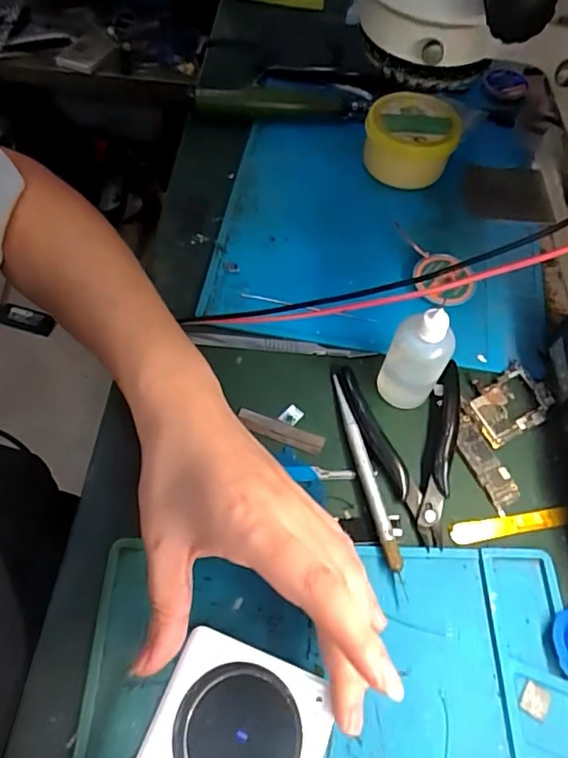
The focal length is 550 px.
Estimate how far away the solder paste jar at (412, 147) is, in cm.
46.0
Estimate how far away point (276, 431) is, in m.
0.347
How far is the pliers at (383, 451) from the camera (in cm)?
34.0
